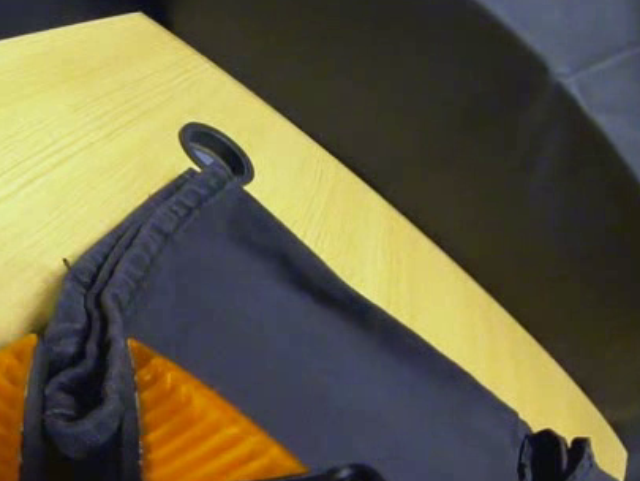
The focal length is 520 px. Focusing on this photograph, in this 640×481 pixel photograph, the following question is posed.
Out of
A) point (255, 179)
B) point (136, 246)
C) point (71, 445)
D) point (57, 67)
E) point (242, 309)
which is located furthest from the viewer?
point (255, 179)

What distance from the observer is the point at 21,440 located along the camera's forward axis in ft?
0.26

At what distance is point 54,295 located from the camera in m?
0.15

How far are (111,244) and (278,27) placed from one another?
26.4 cm

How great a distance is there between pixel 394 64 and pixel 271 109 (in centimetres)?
11.0

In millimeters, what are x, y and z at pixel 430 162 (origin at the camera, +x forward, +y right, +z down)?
(404, 93, -66)

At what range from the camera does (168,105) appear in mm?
286

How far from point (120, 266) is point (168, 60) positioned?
23.8 centimetres

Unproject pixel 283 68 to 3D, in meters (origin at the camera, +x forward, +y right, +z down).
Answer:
(0.378, -0.023, -0.150)

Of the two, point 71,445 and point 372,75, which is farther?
point 372,75

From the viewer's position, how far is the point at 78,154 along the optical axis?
19.8cm

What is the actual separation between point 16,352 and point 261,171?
216 millimetres

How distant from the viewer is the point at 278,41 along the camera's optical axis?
1.187 ft

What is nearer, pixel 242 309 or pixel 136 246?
pixel 136 246

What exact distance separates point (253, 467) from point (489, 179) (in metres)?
0.36

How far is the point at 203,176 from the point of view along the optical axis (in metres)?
0.23

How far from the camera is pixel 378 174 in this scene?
1.395ft

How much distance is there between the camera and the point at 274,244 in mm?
238

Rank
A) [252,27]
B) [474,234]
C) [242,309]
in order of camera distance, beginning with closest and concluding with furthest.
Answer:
[242,309] < [252,27] < [474,234]

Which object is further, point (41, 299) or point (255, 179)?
point (255, 179)

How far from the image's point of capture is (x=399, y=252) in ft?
1.22

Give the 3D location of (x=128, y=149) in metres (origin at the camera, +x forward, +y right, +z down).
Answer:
(0.227, -0.092, -0.050)

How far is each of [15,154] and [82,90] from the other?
83mm
